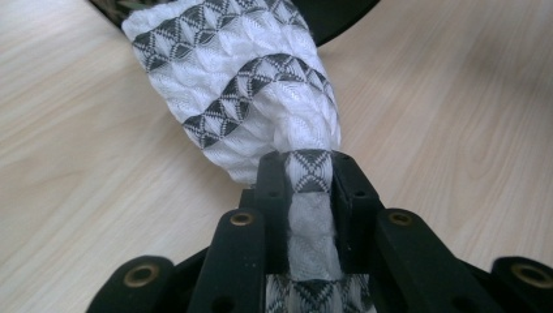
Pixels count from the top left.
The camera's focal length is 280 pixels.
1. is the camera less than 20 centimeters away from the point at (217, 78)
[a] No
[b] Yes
b
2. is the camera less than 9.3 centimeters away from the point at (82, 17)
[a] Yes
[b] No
b
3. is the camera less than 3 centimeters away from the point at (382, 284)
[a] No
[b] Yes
a
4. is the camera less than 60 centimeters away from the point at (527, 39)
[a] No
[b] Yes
b
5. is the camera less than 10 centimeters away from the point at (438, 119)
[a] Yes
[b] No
b
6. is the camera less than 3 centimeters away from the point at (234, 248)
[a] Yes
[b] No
b
